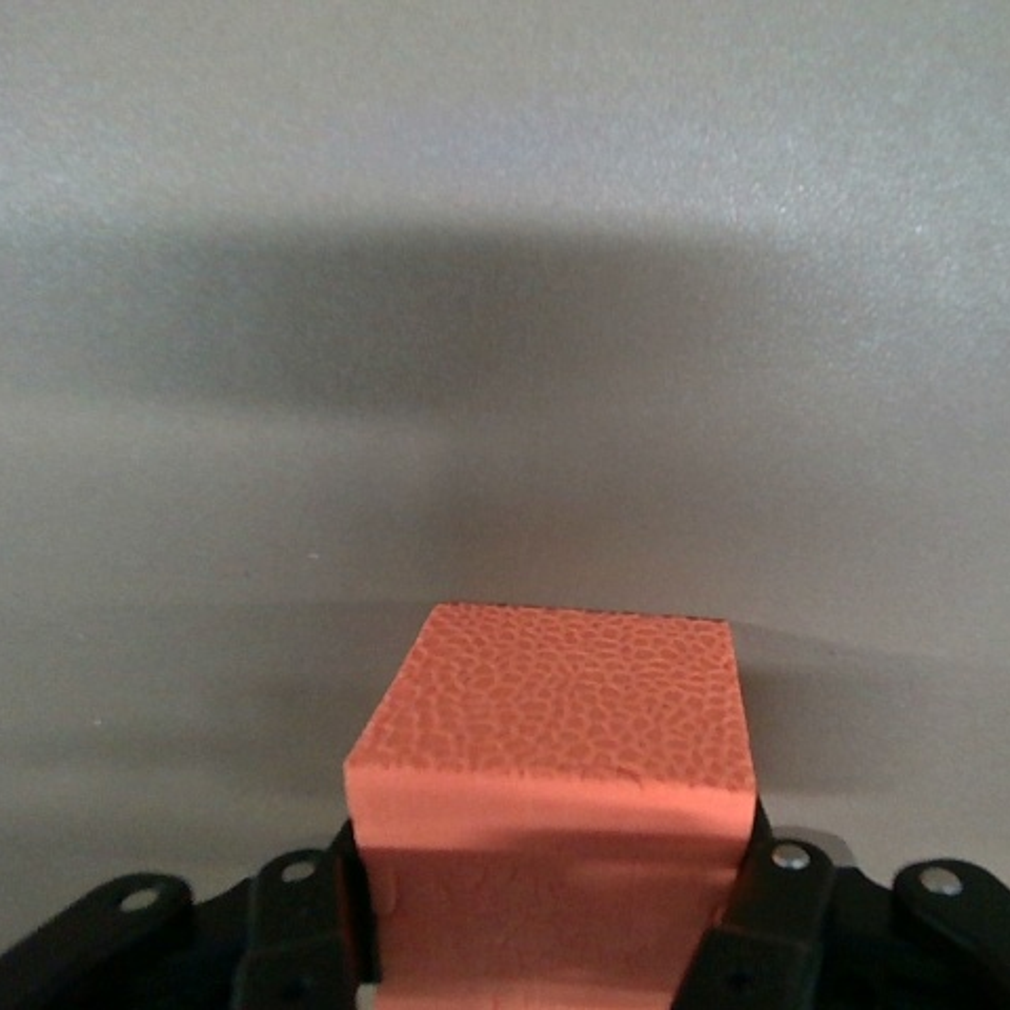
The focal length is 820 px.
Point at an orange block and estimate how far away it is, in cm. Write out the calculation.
Position in the image: (550, 773)
Opposite edges: (350, 806), (754, 806)
Apparent size = 754 - 350 = 404 px
Physical size: about 5.8 cm
Distance from the camera = focal length * physical size / apparent size = 820 * 5.8 / 404 = 11.8 cm
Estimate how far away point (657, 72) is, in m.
0.135
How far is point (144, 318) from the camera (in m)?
0.148
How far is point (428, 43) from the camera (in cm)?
13.5
